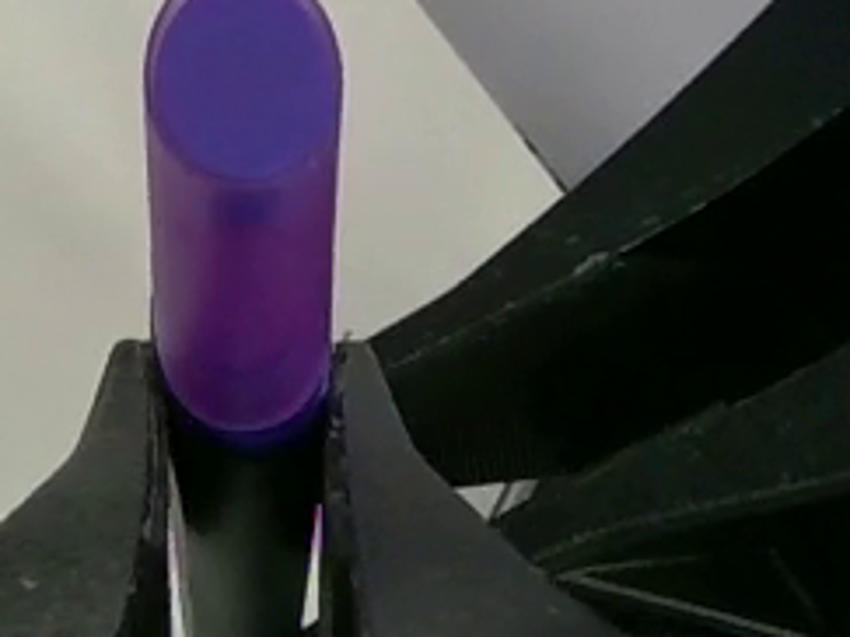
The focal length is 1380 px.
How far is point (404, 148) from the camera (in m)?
0.662
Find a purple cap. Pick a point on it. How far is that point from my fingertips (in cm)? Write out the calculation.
Where the fingertips would meet: at (253, 374), depth ~ 14.9 cm
Purple cap: at (243, 57), depth ~ 11.0 cm
Forward = object depth - fingertip depth = 11.0 - 14.9 = -3.9 cm
Right of the fingertips ~ 0.0 cm
Down from the fingertips ~ -3.0 cm
Distance = sqrt(forward**2 + right**2 + down**2) = sqrt((-3.9)**2 + 0.0**2 + (-3.0)**2) = 4.9 cm
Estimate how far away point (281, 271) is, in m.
0.115
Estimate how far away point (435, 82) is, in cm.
70.9
